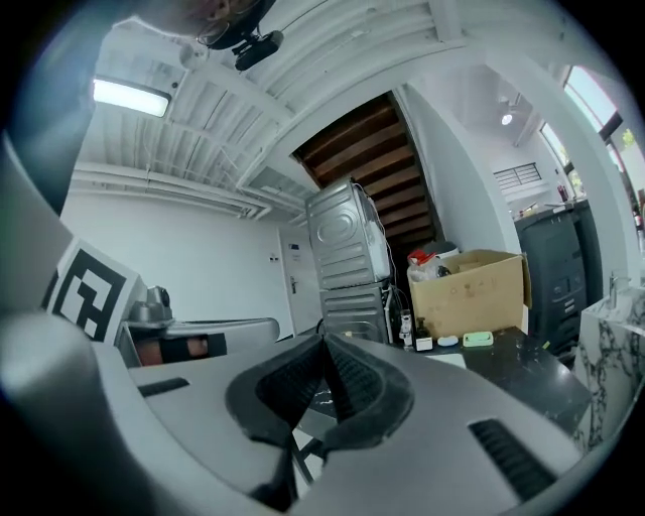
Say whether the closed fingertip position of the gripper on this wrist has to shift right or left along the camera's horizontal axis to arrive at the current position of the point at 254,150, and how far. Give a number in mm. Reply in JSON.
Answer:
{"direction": "left", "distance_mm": 826}

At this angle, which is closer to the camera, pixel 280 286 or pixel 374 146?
pixel 374 146

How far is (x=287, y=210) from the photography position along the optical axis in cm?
298.8

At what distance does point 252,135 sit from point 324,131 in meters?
0.798

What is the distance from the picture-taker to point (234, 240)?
84.36 inches

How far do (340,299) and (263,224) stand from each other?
7.134 feet

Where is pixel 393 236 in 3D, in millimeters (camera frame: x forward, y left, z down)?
(2393, -1153, -380)

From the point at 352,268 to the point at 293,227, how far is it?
2437mm

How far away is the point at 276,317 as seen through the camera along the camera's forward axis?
2407mm

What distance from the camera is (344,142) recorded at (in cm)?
144.2

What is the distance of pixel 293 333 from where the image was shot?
2.581m

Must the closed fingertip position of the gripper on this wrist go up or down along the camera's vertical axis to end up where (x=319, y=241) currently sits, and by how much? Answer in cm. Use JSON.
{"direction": "up", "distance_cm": 19.7}

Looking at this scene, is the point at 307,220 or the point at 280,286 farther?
the point at 280,286

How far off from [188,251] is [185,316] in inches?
32.31

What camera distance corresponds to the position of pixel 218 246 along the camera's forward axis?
1.920 meters

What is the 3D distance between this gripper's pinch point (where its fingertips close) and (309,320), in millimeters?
3094

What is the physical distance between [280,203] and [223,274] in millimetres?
1409

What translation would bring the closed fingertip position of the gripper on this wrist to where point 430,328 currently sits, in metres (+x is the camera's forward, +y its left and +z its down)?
(0.447, -0.472, 0.248)

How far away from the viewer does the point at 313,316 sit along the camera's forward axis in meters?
3.060

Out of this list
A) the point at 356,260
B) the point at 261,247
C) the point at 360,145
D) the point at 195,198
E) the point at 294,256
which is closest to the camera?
the point at 356,260

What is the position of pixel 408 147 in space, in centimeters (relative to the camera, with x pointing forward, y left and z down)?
(134.1, -93.6, -123.8)

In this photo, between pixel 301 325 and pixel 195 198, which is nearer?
pixel 195 198

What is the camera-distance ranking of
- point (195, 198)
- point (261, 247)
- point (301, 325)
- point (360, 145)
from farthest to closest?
point (301, 325) → point (261, 247) → point (195, 198) → point (360, 145)

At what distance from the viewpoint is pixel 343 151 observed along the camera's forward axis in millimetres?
1559

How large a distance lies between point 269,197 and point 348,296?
184.4 centimetres

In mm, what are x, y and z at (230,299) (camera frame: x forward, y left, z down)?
(1893, 1308, 567)

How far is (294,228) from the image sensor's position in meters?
3.241
